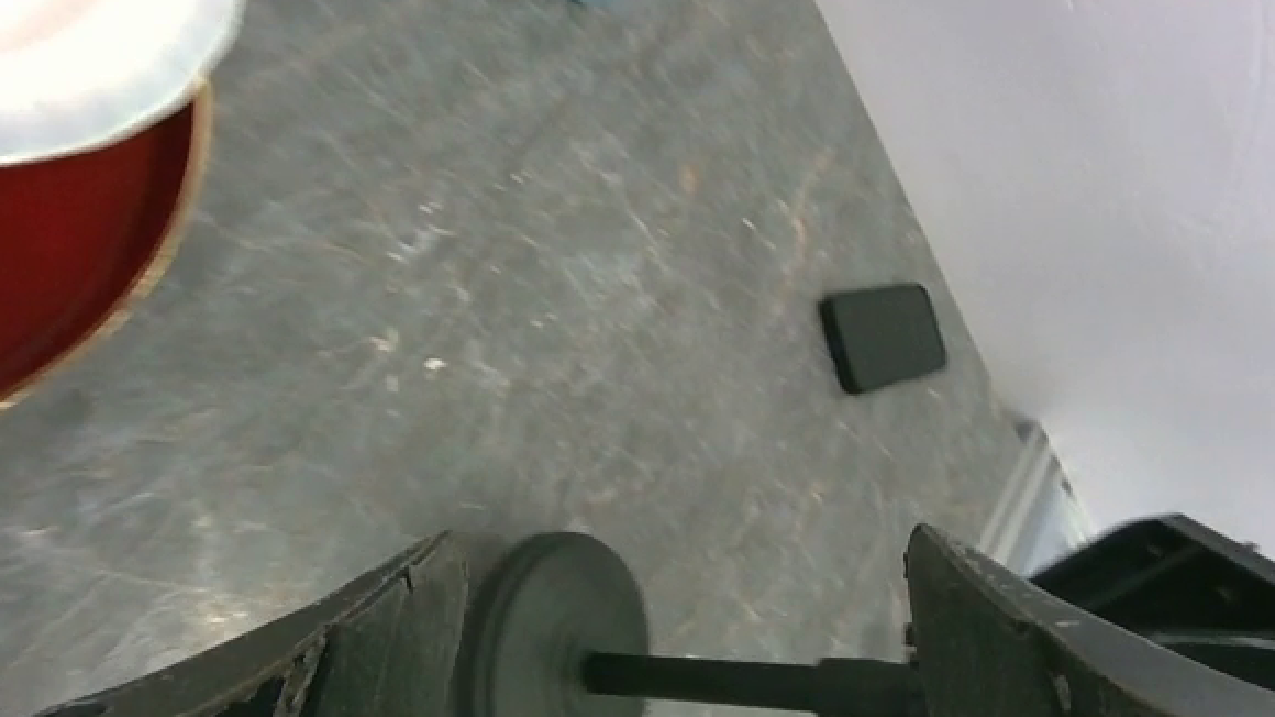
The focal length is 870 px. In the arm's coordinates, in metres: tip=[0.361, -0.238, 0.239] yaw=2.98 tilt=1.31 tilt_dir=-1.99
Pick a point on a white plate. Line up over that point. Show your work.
White plate: at (113, 1)
Going straight down, the gripper lands at: (253, 634)
Offset right in the picture: about -0.089 m
Offset up in the picture: about 0.184 m
Picture right, in the arm's axes = (cos(yaw), sin(yaw)) = (cos(2.98), sin(2.98)) = (-0.987, 0.161)
Picture up, in the arm's axes = (-sin(yaw), cos(yaw)) = (-0.161, -0.987)
Move = offset right * picture right + offset up * picture up = -0.089 * (-0.987, 0.161) + 0.184 * (-0.161, -0.987) = (0.058, -0.196) m
Target = tip + move = (0.361, -0.238) + (0.058, -0.196) = (0.419, -0.434) m
Length of the move = sqrt(0.058^2 + (-0.196)^2) = 0.204 m
Already lined up (within 0.02 m)? 0.204 >= 0.02, so no
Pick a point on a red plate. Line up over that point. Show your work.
Red plate: at (78, 232)
Going straight down, the gripper lands at: (253, 634)
Offset right in the picture: about -0.080 m
Offset up in the picture: about 0.126 m
Picture right, in the arm's axes = (cos(yaw), sin(yaw)) = (cos(2.98), sin(2.98)) = (-0.987, 0.161)
Picture up, in the arm's axes = (-sin(yaw), cos(yaw)) = (-0.161, -0.987)
Move = offset right * picture right + offset up * picture up = -0.080 * (-0.987, 0.161) + 0.126 * (-0.161, -0.987) = (0.059, -0.137) m
Target = tip + move = (0.361, -0.238) + (0.059, -0.137) = (0.420, -0.375) m
Length of the move = sqrt(0.059^2 + (-0.137)^2) = 0.149 m
Already lined up (within 0.02 m)? 0.149 >= 0.02, so no
